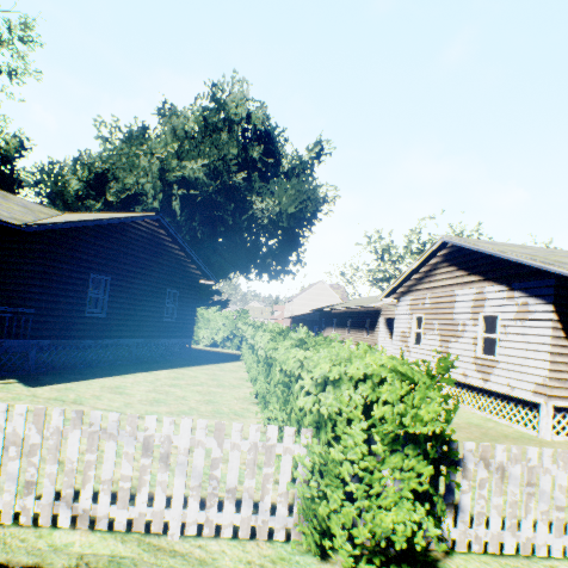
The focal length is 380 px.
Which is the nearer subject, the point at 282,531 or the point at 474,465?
the point at 282,531

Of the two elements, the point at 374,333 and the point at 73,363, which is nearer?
the point at 73,363

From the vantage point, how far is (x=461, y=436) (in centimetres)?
1012

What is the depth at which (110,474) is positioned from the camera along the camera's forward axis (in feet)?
12.7

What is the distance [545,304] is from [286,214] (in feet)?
93.1

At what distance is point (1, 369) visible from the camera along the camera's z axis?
10.8 metres

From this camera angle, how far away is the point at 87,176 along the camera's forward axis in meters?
35.3

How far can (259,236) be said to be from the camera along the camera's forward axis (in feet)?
141

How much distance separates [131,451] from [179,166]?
36.0 metres

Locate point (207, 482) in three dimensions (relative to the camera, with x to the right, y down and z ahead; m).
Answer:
(-1.15, 2.93, 5.42)

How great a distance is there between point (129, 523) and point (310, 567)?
6.79ft

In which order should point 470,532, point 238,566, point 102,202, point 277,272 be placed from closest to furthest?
point 238,566 < point 470,532 < point 102,202 < point 277,272

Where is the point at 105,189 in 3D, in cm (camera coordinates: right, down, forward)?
(-1708, -900, 3579)

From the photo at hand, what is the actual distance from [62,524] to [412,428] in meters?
3.73

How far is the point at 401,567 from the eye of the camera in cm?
400

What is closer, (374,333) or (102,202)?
(374,333)

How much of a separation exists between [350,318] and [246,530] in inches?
1331

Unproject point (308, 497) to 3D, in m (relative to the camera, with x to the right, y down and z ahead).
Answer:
(0.25, 2.30, 4.03)

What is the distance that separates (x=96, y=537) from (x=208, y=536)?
1.18 meters

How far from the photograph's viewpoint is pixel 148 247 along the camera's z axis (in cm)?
1706

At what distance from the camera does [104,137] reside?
4241cm

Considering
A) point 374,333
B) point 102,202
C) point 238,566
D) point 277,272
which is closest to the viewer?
point 238,566

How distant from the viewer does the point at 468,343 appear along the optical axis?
14679 millimetres
